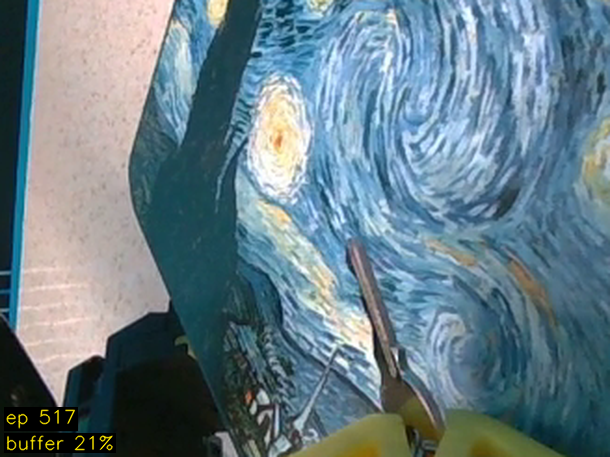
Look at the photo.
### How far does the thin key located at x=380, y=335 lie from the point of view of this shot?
114 millimeters

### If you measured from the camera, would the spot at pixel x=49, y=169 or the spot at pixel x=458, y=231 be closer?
The spot at pixel x=458, y=231

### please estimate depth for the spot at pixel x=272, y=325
141 millimeters

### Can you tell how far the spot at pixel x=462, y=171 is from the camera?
97 millimeters

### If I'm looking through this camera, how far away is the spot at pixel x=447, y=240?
100 millimeters

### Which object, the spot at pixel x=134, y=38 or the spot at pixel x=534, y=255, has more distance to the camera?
The spot at pixel x=134, y=38

